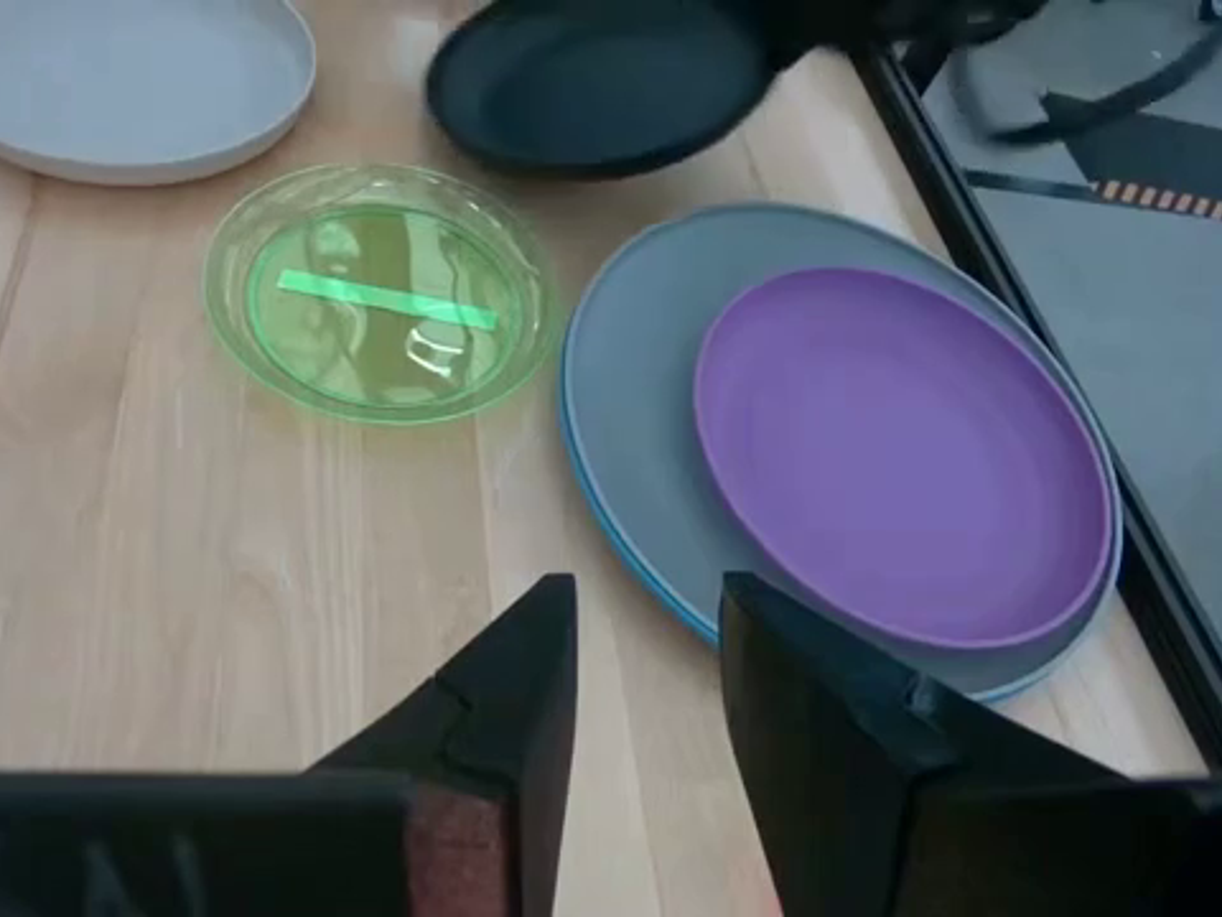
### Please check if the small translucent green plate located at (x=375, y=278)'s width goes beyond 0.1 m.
Yes.

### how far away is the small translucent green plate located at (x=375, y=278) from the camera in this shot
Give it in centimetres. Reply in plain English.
Along the camera's viewing axis, the small translucent green plate located at (x=375, y=278) is 38 cm out.

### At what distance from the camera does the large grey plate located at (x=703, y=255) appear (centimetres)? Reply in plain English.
The large grey plate located at (x=703, y=255) lies at roughly 42 cm from the camera.

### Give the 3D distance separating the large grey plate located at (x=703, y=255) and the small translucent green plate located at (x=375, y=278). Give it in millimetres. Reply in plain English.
In the real scene, the large grey plate located at (x=703, y=255) and the small translucent green plate located at (x=375, y=278) are separated by 166 mm, point to point.

